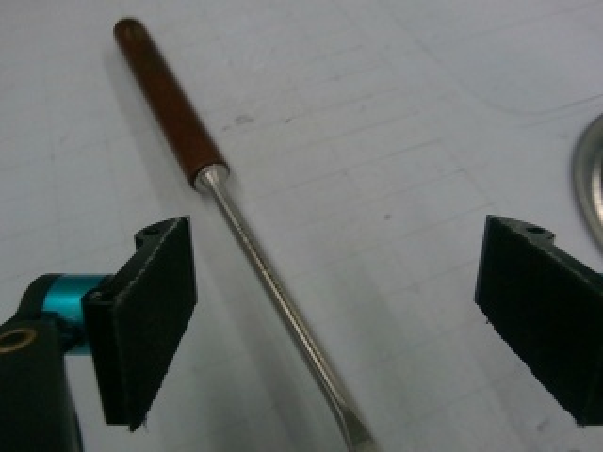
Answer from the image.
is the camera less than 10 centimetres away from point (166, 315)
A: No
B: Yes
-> B: Yes
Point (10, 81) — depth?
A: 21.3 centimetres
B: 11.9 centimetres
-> A: 21.3 centimetres
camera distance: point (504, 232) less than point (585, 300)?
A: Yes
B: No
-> B: No
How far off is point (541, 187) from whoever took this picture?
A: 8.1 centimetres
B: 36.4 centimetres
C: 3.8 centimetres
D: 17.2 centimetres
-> D: 17.2 centimetres
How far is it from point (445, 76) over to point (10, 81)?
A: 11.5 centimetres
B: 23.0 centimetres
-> B: 23.0 centimetres
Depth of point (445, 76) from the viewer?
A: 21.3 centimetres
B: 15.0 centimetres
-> A: 21.3 centimetres
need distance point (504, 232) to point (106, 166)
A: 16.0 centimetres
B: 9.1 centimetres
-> A: 16.0 centimetres
